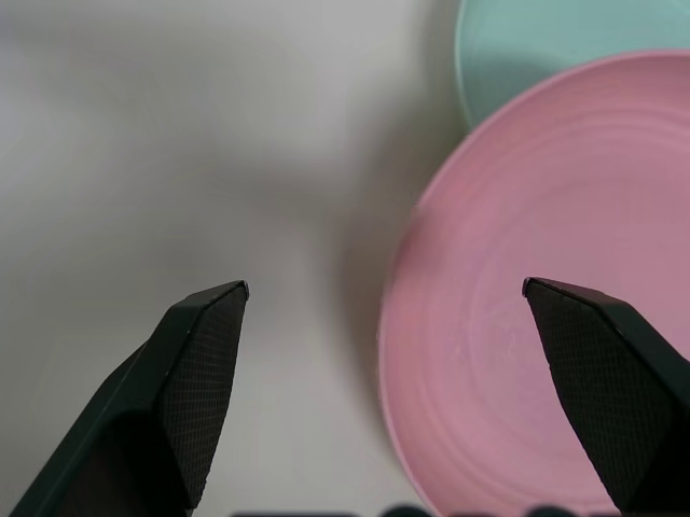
(1) distance camera the surface at x=588, y=190
Use mm. Roughly is fine.
Solution: About 178mm.
(2) Please tell me whether the surface at x=628, y=456 or the surface at x=234, y=72 is farther from the camera.
Solution: The surface at x=234, y=72.
(3) Report the depth value at the surface at x=460, y=299. Use mm. Roughly is fine.
Solution: About 177mm.
(4) The surface at x=458, y=228 is how far from the camera (mm)? Roughly is fine.
Solution: About 174mm.
